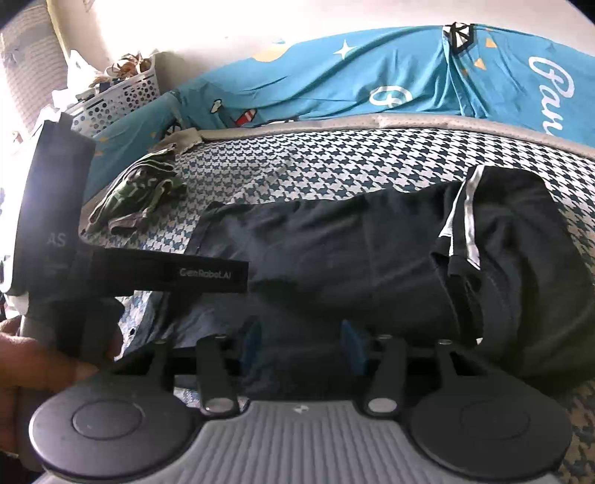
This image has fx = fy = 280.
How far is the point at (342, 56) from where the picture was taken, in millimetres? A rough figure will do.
386
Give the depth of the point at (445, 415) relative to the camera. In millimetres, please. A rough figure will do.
47
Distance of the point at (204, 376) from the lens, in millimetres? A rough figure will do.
66
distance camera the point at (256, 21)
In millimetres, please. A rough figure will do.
472
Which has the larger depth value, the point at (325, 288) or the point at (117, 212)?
point at (117, 212)
